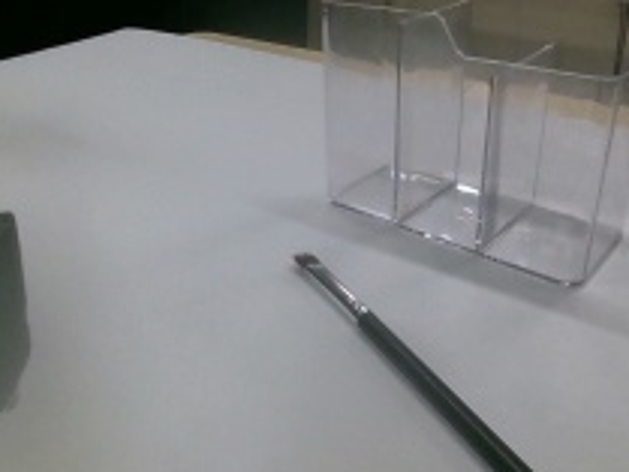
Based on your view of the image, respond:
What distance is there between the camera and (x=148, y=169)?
0.38m

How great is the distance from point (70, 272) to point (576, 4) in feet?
0.80

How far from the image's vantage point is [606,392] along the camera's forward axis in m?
0.21

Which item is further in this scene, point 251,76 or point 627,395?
point 251,76

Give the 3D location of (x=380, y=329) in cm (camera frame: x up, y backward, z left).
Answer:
(-3.2, -23.3, -2.3)

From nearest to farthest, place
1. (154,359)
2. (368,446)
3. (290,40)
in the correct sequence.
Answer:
(368,446) < (154,359) < (290,40)

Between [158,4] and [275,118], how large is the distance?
1328 mm

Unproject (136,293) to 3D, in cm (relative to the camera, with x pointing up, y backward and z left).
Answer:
(-2.3, -26.9, 7.4)

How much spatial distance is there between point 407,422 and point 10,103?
420 millimetres

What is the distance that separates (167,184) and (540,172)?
19.7 centimetres

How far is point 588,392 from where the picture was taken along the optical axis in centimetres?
21.5

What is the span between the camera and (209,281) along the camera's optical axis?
275 mm

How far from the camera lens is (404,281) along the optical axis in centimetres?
27.1

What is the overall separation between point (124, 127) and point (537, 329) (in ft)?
0.99

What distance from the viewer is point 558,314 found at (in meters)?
0.25

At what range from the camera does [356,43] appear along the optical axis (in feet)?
0.91

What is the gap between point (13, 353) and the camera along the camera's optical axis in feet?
0.27

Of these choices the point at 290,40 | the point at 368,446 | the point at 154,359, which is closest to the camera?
the point at 368,446

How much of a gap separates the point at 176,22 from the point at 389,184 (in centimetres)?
153.2

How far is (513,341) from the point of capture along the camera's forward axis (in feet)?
0.78

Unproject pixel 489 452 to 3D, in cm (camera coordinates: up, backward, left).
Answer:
(-6.0, -19.0, -4.8)

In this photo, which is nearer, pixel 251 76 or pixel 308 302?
pixel 308 302

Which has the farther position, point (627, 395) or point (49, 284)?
point (49, 284)
